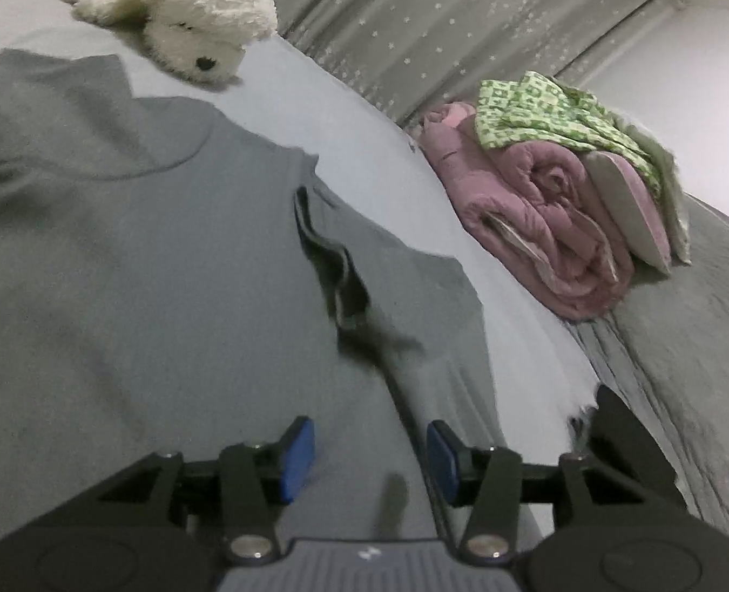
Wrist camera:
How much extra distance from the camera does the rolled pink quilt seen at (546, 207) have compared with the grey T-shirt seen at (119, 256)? The rolled pink quilt seen at (546, 207) is more remote from the camera than the grey T-shirt seen at (119, 256) by 0.658 m.
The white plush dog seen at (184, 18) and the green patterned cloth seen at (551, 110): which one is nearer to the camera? From the camera's viewpoint, the closer of the white plush dog seen at (184, 18) and the green patterned cloth seen at (551, 110) is the white plush dog.
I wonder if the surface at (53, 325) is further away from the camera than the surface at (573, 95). No
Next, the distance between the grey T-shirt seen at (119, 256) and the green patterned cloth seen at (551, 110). Measured point to point, the grey T-shirt seen at (119, 256) and the green patterned cloth seen at (551, 110) are 1.069 m apart.
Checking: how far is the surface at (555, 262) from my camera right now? From the viewpoint of this photo, the surface at (555, 262) is 0.846 m away.
